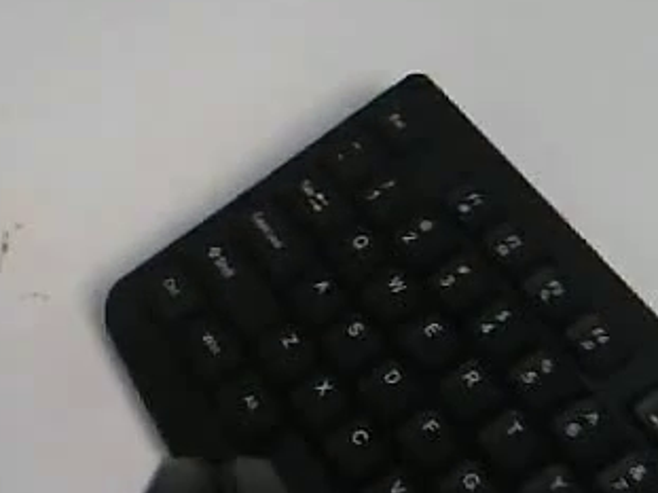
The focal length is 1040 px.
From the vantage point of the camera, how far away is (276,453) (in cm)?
31.4

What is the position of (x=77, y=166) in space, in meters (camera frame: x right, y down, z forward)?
(-0.094, -0.030, 0.386)

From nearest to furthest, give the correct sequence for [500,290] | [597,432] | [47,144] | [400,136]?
[597,432], [500,290], [400,136], [47,144]

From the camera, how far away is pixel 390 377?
319 mm

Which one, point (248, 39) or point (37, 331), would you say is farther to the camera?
point (248, 39)

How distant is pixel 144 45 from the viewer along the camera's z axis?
0.404 m

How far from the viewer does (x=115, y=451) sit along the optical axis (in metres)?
0.338

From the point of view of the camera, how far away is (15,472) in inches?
13.35

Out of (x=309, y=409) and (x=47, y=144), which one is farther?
(x=47, y=144)

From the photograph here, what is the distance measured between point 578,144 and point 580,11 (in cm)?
5.3

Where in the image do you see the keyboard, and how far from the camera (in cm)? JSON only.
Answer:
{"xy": [521, 424], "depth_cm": 30.8}

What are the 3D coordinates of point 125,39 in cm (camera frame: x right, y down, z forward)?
(-7.9, -8.1, 40.7)

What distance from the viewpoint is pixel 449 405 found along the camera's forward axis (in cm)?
31.4

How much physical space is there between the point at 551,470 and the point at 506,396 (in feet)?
0.080

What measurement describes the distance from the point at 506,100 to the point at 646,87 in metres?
0.045

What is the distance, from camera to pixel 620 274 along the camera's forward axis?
345mm

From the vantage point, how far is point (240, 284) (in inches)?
13.30

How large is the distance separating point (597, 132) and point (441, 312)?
0.089 m
